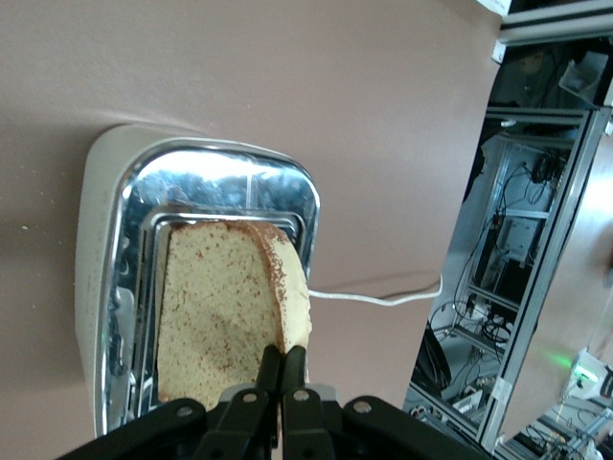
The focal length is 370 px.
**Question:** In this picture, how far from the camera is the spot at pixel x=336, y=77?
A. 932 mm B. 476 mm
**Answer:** B.

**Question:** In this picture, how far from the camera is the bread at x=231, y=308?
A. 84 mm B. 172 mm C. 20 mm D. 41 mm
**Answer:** B.

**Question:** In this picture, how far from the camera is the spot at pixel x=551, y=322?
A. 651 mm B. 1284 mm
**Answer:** B.

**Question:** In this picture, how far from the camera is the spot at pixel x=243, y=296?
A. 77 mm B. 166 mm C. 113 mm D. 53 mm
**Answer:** B.

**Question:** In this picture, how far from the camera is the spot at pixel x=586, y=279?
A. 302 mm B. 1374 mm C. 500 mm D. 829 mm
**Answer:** B.

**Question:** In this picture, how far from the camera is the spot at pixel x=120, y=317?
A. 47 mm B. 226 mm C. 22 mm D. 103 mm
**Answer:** B.

